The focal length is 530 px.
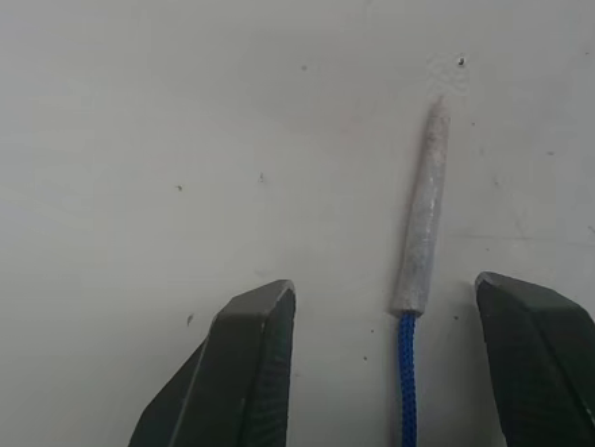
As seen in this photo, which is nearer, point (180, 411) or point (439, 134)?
point (180, 411)

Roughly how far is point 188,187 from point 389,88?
50mm

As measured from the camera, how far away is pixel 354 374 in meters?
0.10

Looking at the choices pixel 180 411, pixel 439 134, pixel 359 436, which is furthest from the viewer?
pixel 439 134

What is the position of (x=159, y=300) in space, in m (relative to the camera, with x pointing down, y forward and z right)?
(0.015, 0.106, -0.027)

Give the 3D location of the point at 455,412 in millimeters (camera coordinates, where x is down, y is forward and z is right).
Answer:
(34, 93, 28)

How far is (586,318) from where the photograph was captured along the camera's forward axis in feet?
0.23

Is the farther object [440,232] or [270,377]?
[440,232]

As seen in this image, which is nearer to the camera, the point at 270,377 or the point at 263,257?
the point at 270,377

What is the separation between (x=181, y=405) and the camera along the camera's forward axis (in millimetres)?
66

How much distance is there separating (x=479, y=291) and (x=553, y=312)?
15 mm

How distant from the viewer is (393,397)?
9.5 centimetres

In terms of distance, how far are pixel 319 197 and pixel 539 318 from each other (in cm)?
5.4

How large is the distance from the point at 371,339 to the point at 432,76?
0.203 feet

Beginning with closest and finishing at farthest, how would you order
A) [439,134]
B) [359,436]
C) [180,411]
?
[180,411] < [359,436] < [439,134]

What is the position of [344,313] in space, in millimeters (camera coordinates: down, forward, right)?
(18, 103, 9)

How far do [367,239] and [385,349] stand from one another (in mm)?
22

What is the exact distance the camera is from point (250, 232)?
0.11 metres

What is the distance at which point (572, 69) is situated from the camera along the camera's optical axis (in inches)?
4.69

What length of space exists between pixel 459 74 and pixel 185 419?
3.76 inches

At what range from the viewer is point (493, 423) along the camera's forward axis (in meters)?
0.09

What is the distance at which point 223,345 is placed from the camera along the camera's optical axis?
72 mm

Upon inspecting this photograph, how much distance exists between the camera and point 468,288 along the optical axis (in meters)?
0.10
